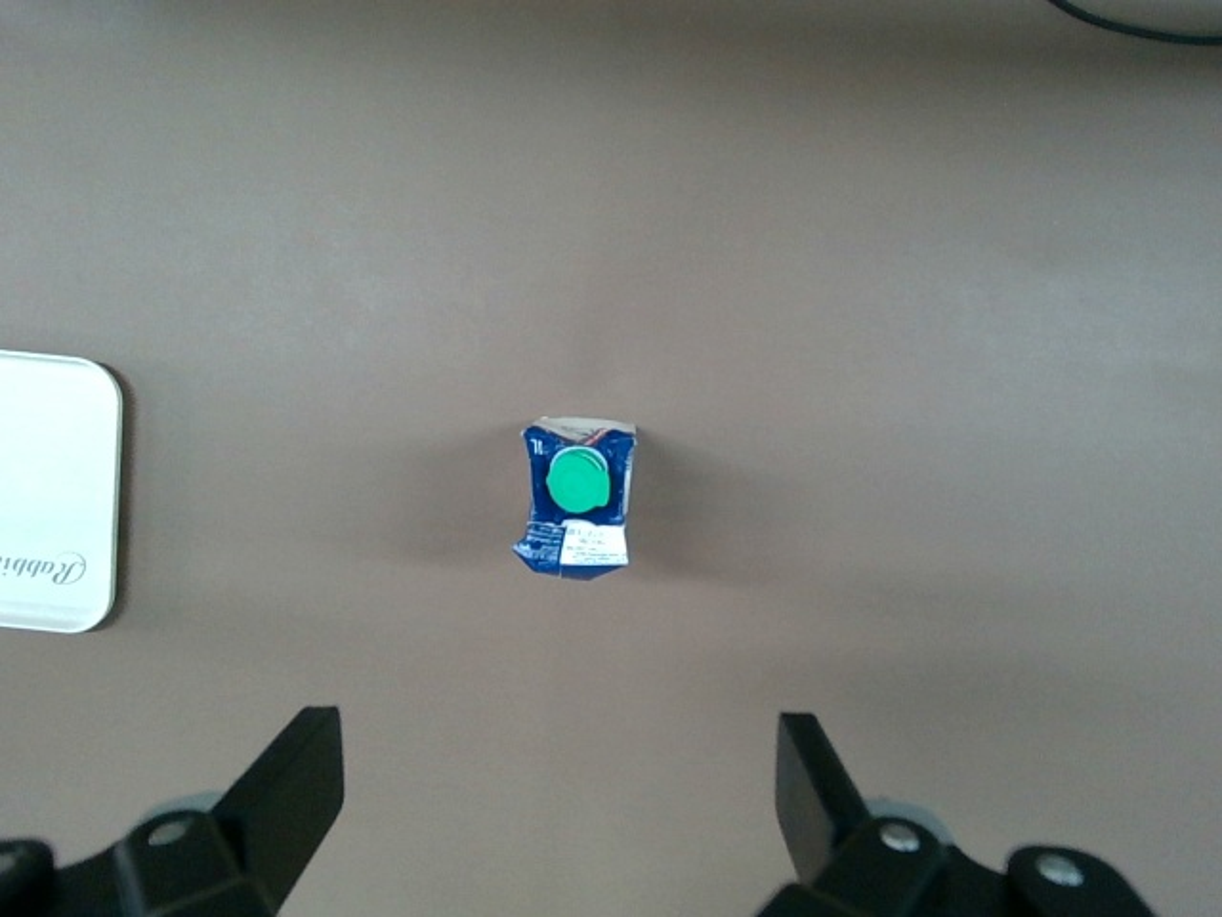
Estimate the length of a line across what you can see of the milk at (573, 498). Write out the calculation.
True size ≈ 5.1 cm
Endpoints: (531, 495), (626, 502)
Size in pixels = sqrt((626 - 531)^2 + (502 - 495)^2) = 95 px
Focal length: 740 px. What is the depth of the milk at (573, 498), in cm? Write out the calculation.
Depth = focal length * true size / size in pixels = 740 * 5.1 / 95 = 39.7 cm
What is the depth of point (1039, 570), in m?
0.581
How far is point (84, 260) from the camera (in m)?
0.573
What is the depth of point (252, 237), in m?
0.570
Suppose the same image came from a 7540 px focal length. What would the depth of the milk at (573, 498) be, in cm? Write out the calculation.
Depth = focal length * true size / size in pixels = 7540 * 5.1 / 95 = 404.8 cm
